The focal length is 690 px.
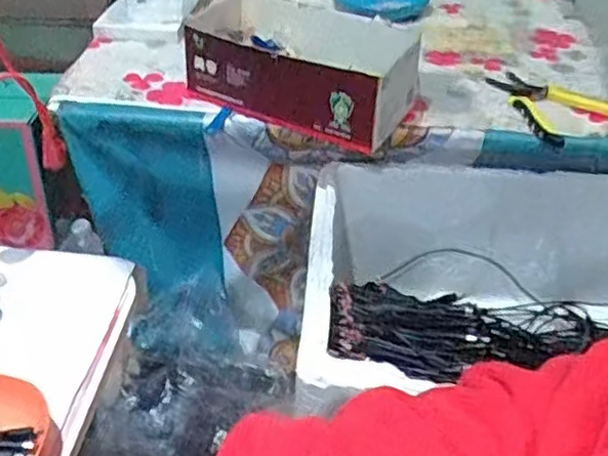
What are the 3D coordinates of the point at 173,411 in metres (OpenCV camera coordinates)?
(-0.158, 0.221, 0.839)

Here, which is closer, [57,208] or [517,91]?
[517,91]

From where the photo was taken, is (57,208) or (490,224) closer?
(490,224)

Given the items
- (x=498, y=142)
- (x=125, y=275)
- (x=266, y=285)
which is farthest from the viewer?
(x=266, y=285)

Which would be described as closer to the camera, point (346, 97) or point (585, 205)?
point (346, 97)

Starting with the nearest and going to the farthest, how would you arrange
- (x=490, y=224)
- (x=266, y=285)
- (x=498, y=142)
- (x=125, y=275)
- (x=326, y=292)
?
(x=125, y=275), (x=326, y=292), (x=498, y=142), (x=490, y=224), (x=266, y=285)

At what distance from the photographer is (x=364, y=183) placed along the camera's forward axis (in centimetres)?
87.7

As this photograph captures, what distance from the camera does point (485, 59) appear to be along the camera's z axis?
36.59 inches

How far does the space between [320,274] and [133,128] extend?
283 millimetres

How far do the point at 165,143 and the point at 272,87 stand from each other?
152 mm

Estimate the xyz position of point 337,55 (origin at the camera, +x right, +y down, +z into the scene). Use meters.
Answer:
(0.042, -0.215, 0.856)

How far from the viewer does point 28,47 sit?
98.8 cm

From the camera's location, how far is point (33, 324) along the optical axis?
560 millimetres

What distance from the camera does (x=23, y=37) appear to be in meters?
0.978

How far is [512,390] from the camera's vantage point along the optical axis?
376mm

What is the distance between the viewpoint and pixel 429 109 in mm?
814

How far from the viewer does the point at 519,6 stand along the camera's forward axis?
43.10 inches

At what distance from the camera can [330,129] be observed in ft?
2.457

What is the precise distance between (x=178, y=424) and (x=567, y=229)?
0.532 metres

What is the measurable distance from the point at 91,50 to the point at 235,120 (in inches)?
10.83

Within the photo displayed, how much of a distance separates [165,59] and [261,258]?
0.305m

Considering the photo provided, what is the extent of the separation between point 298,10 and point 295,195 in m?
0.232

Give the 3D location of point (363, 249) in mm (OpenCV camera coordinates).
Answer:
(77, 27, 927)
